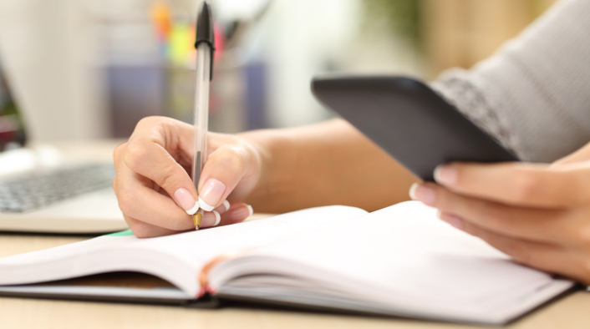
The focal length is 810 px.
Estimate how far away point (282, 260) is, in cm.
43.3
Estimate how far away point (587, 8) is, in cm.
72.1
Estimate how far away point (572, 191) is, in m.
0.424
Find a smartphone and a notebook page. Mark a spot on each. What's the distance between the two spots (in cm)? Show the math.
Smartphone: pixel (409, 121), depth ≈ 42.6 cm
Notebook page: pixel (404, 264), depth ≈ 44.7 cm
Difference across the image ≈ 7.7 cm
Depth difference = 44.7 − 42.6 = 2.1 cm
Total distance = √(difference across the image² + depth difference²) = √(7.7² + 2.1²) = 8.0 cm
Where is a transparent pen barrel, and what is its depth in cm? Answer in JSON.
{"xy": [200, 109], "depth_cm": 56.4}
